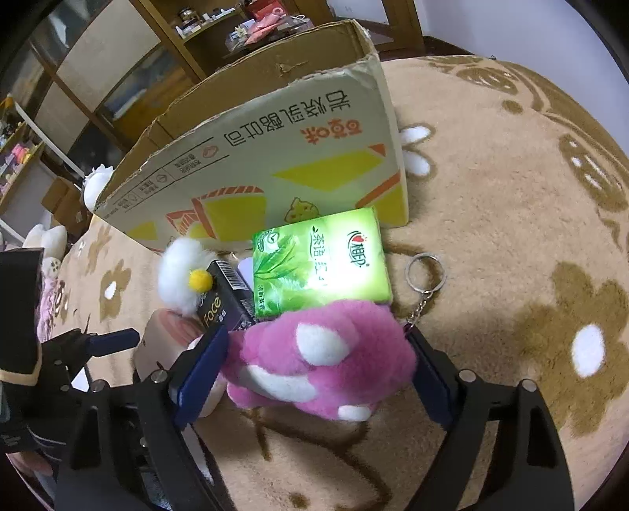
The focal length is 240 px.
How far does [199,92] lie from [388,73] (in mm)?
243

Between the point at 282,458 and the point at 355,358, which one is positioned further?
the point at 282,458

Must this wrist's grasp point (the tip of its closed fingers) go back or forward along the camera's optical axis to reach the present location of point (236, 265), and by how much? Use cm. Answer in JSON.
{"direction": "forward", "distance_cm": 6.5}

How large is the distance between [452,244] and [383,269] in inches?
2.21

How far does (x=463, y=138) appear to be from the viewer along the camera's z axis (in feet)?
0.52

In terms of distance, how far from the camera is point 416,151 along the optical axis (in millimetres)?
173

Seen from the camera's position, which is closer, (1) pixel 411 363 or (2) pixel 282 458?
(1) pixel 411 363

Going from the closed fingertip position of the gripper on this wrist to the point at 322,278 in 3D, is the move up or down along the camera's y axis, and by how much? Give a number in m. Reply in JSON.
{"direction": "up", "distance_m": 0.028}

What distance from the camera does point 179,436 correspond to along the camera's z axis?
0.151 ft

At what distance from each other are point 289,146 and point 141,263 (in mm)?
285

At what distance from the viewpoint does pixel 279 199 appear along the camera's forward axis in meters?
0.14

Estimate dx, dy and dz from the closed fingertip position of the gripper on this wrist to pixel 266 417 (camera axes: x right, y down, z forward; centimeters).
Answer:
(-3.2, 6.7, 0.5)

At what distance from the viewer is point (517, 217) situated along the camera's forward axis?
4.70 inches

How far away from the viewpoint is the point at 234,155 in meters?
0.10

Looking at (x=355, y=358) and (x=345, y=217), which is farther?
(x=345, y=217)

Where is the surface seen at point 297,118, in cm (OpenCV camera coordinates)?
(-0.7, -5.7, 8.5)

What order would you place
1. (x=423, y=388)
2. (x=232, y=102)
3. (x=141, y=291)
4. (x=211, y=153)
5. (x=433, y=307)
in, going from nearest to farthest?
(x=423, y=388), (x=211, y=153), (x=433, y=307), (x=232, y=102), (x=141, y=291)

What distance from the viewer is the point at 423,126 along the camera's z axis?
0.596 ft

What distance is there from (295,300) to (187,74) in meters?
1.37

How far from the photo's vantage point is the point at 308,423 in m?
0.12

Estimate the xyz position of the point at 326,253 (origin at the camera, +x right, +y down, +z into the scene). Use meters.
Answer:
(0.006, -0.004, 0.124)

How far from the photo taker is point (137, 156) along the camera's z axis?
0.633 ft

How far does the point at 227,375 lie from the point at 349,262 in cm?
8.1

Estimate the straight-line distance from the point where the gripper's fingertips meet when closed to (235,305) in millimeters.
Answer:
52

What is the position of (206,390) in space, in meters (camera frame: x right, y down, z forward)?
(-0.042, 0.050, 0.078)

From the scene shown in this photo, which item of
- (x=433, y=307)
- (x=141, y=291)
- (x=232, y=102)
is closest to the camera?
(x=433, y=307)

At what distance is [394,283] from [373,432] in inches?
3.50
